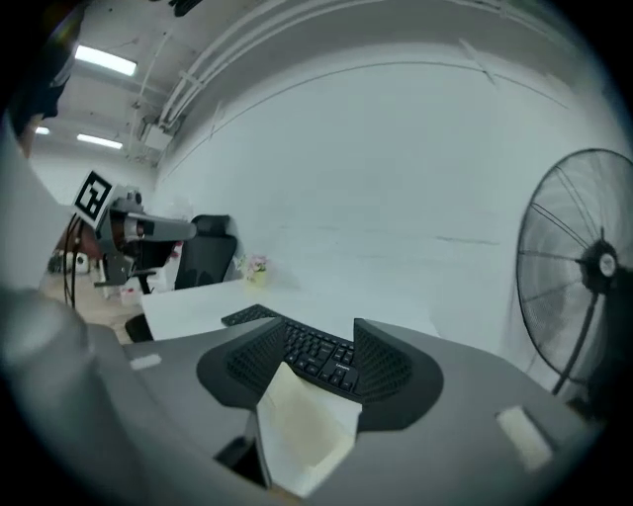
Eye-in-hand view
### What's the z-distance of point (300, 245) from the camera? No need to be exact. Spell it out.
Seven hundred twenty-six millimetres.

### What's the z-distance of point (418, 178) from the camera? No need to be exact. Spell it out.
Four hundred ninety-two millimetres.

### What's the z-distance of point (283, 158) from the camera? No need to be exact. Spell it out.
Seven hundred seventy-nine millimetres.

### What's the z-distance of point (341, 235) from the camera? No need to be exact. Spell it out.
Six hundred thirty-four millimetres.

### What's the z-distance of point (355, 230) from the camera? No need to be exact. Spell it out.
Six hundred eight millimetres.

### What's the z-distance of point (299, 190) from the camera? No need to be exact. Spell it out.
Seven hundred thirty millimetres.

